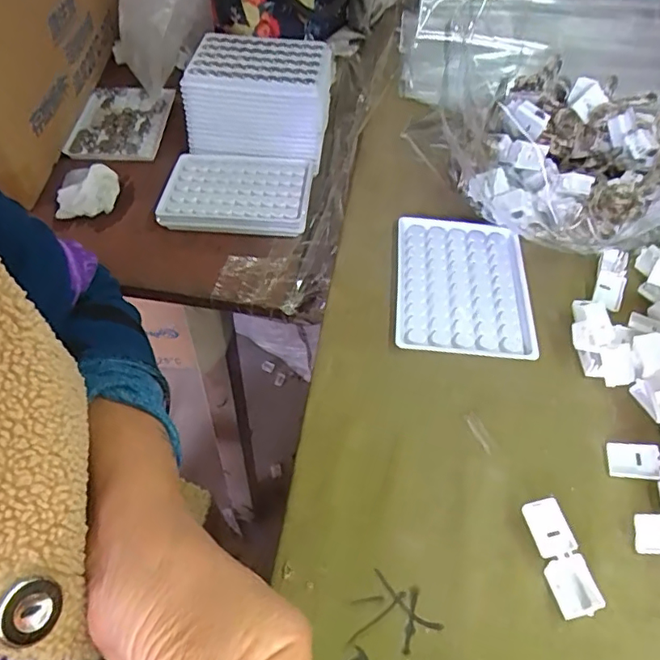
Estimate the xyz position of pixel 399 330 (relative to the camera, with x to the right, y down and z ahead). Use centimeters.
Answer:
(4.7, 0.0, 37.7)

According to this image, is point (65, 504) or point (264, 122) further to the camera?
point (264, 122)

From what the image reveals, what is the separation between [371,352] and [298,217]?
17.2 cm

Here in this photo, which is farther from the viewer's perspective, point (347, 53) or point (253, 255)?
point (347, 53)

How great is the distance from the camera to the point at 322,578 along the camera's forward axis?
281 millimetres

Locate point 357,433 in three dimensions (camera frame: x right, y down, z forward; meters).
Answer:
(0.016, 0.061, 0.327)

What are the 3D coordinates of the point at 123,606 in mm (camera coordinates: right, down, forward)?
(-76, 102, 205)

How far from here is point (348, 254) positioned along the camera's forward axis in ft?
1.39

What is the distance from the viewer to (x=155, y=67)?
58.3 centimetres

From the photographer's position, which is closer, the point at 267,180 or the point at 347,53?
the point at 267,180

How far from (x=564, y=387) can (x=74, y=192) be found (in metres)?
0.43

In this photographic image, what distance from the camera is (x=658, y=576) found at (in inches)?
11.35

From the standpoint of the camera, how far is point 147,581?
0.691 ft

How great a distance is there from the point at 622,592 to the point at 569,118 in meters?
0.34

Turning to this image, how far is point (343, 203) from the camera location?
50.9 centimetres

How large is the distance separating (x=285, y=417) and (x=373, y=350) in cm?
86.8

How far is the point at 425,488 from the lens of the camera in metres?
0.31

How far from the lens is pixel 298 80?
0.50m

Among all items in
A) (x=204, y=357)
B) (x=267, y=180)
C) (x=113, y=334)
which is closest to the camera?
(x=113, y=334)

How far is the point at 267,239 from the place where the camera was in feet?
1.59

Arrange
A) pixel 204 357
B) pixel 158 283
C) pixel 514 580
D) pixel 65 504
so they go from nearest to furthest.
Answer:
pixel 65 504 → pixel 514 580 → pixel 158 283 → pixel 204 357

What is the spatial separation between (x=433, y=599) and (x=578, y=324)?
0.19 m

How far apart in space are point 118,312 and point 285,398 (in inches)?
34.04
